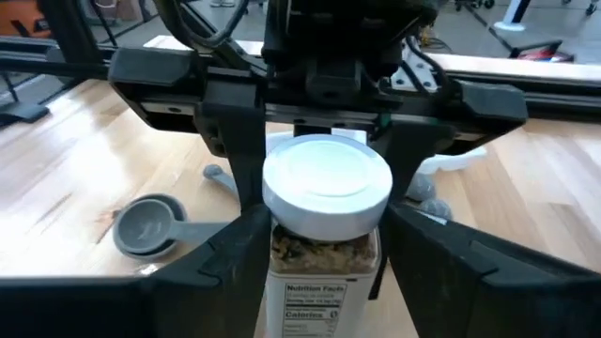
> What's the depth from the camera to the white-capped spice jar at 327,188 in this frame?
9.9 centimetres
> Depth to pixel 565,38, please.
271.5 centimetres
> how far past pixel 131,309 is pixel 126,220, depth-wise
16.0 centimetres
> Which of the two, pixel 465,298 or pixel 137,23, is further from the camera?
pixel 137,23
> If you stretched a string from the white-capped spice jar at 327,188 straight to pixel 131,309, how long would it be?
7.1 centimetres
